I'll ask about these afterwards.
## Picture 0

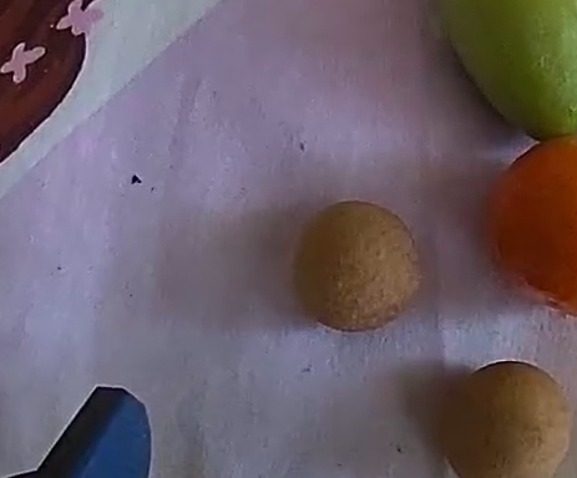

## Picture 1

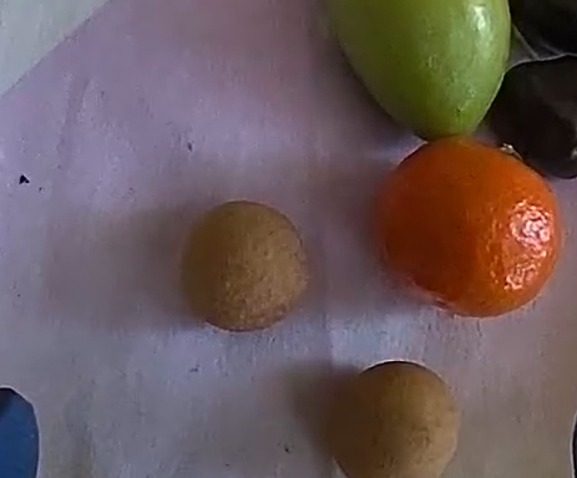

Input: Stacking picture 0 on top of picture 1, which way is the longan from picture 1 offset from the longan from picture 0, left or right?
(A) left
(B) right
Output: A
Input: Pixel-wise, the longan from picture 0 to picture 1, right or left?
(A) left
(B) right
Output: A
